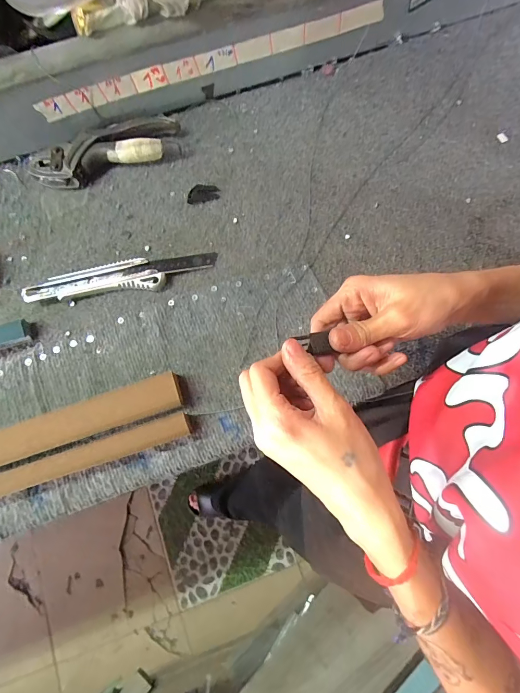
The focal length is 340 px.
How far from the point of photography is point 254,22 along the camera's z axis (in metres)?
0.373

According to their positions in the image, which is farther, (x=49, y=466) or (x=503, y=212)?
(x=503, y=212)

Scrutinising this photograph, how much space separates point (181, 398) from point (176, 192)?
244mm

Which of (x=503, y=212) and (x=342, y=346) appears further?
(x=503, y=212)

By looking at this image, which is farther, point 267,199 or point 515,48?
point 515,48

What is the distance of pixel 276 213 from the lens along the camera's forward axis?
394 mm

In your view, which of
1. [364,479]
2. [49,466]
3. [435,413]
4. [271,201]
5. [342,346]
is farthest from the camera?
[271,201]

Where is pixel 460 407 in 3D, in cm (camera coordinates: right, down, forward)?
(14.2, 4.3, 24.2)

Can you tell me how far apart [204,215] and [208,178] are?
2.09 inches

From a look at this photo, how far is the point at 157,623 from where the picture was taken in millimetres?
1093

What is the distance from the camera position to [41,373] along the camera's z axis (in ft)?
1.162

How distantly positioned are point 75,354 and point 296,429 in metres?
0.271

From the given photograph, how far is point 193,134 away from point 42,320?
28.2cm

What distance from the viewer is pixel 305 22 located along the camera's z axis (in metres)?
0.393

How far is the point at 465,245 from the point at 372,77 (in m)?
0.259

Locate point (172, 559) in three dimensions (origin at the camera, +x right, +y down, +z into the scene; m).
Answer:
(-0.291, 0.707, 1.136)

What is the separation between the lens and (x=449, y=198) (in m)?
0.403

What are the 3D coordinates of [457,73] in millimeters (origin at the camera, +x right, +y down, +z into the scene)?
(259, -359, 451)

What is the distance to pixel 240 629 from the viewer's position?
1085 mm

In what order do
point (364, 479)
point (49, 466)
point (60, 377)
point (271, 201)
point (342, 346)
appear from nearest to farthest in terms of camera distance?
point (364, 479) < point (342, 346) < point (49, 466) < point (60, 377) < point (271, 201)

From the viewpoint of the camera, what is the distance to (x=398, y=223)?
1.286ft

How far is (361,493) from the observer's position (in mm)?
195

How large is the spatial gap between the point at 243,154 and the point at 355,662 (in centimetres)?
93.6
